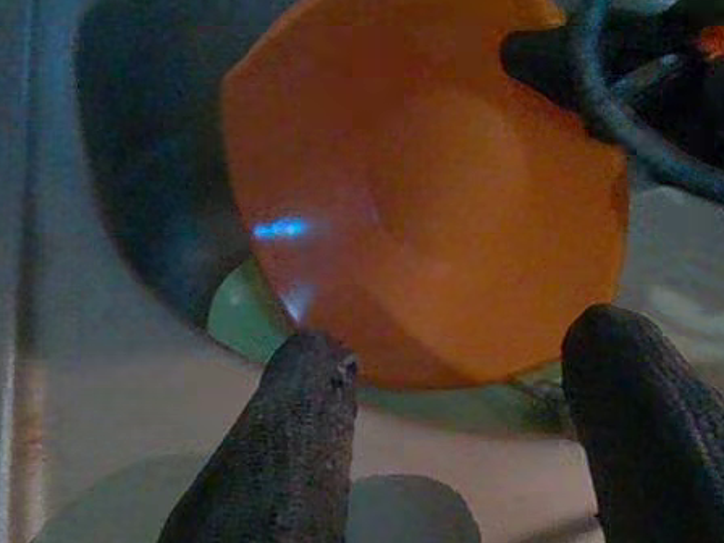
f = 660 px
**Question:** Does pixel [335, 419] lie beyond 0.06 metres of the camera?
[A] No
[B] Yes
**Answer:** B

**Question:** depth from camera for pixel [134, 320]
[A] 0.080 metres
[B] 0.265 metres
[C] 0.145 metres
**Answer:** C

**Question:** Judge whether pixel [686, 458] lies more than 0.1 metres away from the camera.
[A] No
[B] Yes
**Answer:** A

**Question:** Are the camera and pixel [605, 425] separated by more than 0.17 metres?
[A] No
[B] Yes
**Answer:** A

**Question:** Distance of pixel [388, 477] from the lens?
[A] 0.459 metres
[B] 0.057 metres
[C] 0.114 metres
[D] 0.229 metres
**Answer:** C

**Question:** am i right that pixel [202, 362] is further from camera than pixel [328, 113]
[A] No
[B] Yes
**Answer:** A

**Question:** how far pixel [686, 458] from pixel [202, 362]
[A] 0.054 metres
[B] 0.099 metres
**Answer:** B

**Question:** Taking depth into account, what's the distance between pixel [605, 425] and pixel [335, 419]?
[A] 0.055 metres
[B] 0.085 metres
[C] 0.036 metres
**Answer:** C

